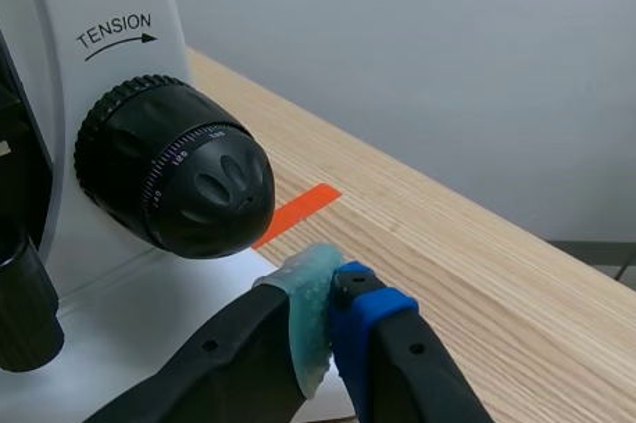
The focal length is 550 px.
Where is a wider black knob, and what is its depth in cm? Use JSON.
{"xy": [165, 158], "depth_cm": 17.3}
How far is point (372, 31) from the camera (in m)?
0.977
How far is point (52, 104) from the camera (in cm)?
17.4
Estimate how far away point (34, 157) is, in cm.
17.9
